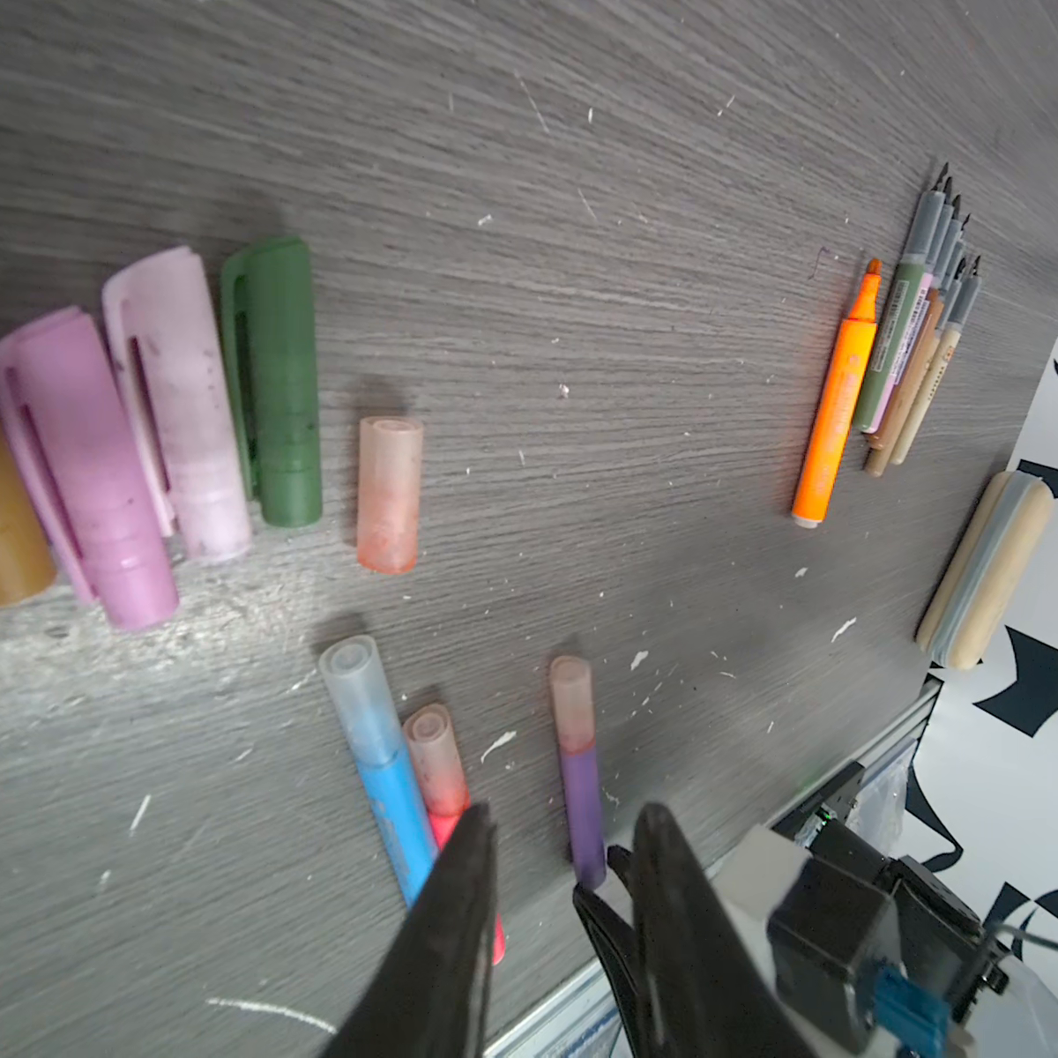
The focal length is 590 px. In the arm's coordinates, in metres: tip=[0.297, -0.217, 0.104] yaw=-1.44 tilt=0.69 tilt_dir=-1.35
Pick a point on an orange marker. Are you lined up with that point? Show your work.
Orange marker: at (853, 339)
Where the gripper would land if it went straight down: (333, 592)
Gap right in the picture ≈ 0.245 m
Gap up in the picture ≈ 0.041 m
Picture right, in the arm's axes = (cos(yaw), sin(yaw)) = (cos(-1.44), sin(-1.44)) = (0.130, -0.991)
Picture up, in the arm's axes = (-sin(yaw), cos(yaw)) = (0.991, 0.130)
Move = gap right × picture right + gap up × picture up = 0.245 × (0.130, -0.991) + 0.041 × (0.991, 0.130) = (0.072, -0.237) m
Target = tip + move = (0.297, -0.217) + (0.072, -0.237) = (0.369, -0.454) m
Length of the move = √(0.072² + (-0.237)²) = 0.248 m
Lined up (within 0.02 m)? 0.248 ≥ 0.02, so no
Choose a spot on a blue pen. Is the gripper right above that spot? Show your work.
Blue pen: at (348, 666)
Where the gripper would land if it went straight down: (333, 592)
Gap right in the picture ≈ -0.001 m
Gap up in the picture ≈ -0.017 m
Picture right, in the arm's axes = (cos(yaw), sin(yaw)) = (cos(-1.44), sin(-1.44)) = (0.130, -0.991)
Picture up, in the arm's axes = (-sin(yaw), cos(yaw)) = (0.991, 0.130)
Move = gap right × picture right + gap up × picture up = -0.001 × (0.130, -0.991) + (-0.017) × (0.991, 0.130) = (-0.017, -0.001) m
Target = tip + move = (0.297, -0.217) + (-0.017, -0.001) = (0.280, -0.218) m
Length of the move = √((-0.017)² + (-0.001)²) = 0.017 m
Lined up (within 0.02 m)? 0.017 < 0.02, so yes
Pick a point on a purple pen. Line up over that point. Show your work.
Purple pen: at (571, 674)
Where the gripper would land if it went straight down: (333, 592)
Gap right in the picture ≈ 0.082 m
Gap up in the picture ≈ -0.063 m
Picture right, in the arm's axes = (cos(yaw), sin(yaw)) = (cos(-1.44), sin(-1.44)) = (0.130, -0.991)
Picture up, in the arm's axes = (-sin(yaw), cos(yaw)) = (0.991, 0.130)
Move = gap right × picture right + gap up × picture up = 0.082 × (0.130, -0.991) + (-0.063) × (0.991, 0.130) = (-0.052, -0.089) m
Target = tip + move = (0.297, -0.217) + (-0.052, -0.089) = (0.245, -0.306) m
Length of the move = √((-0.052)² + (-0.089)²) = 0.103 m
Lined up to begin with (within 0.02 m)? 0.103 ≥ 0.02, so no
